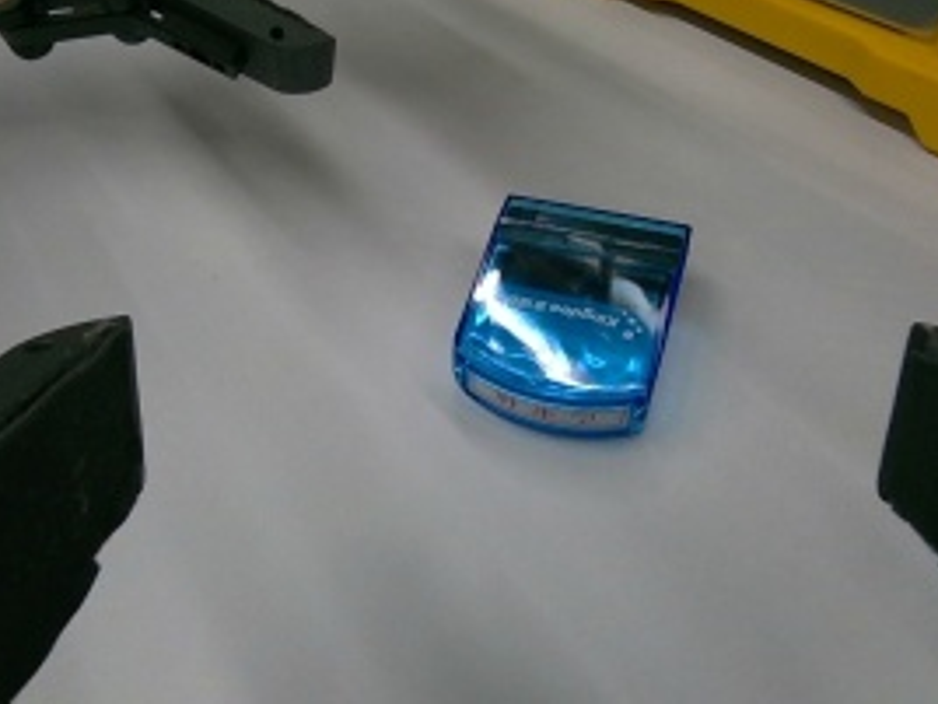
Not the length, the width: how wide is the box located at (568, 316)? 4.7 cm.
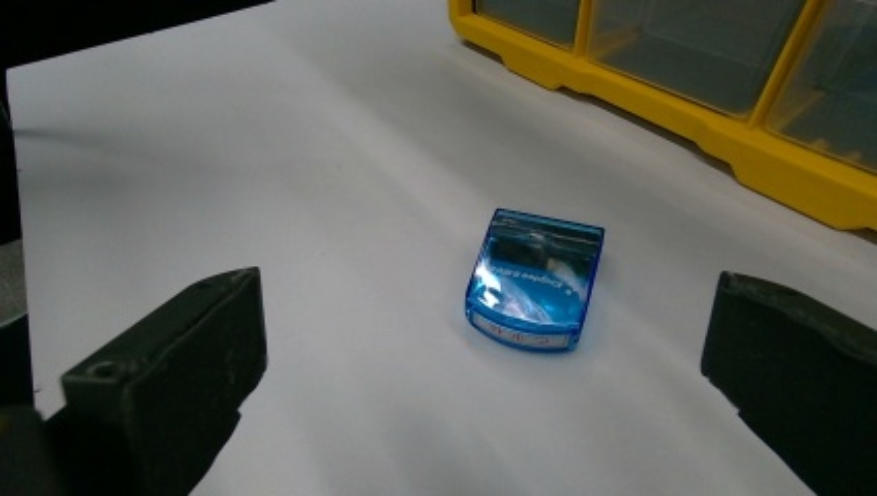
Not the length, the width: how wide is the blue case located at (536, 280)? 4.7 cm.
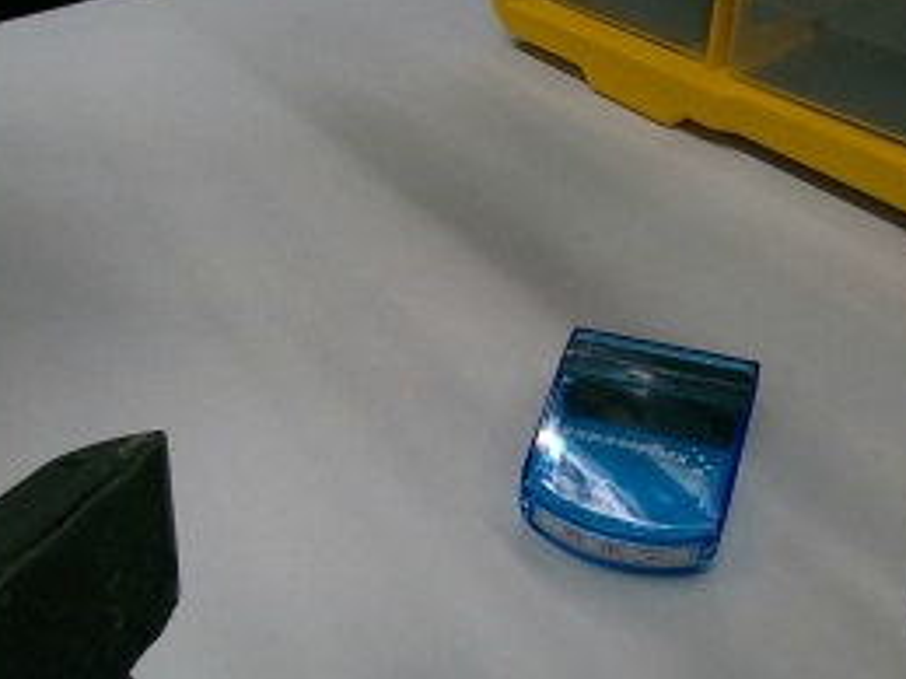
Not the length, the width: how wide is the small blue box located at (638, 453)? 4.7 cm.
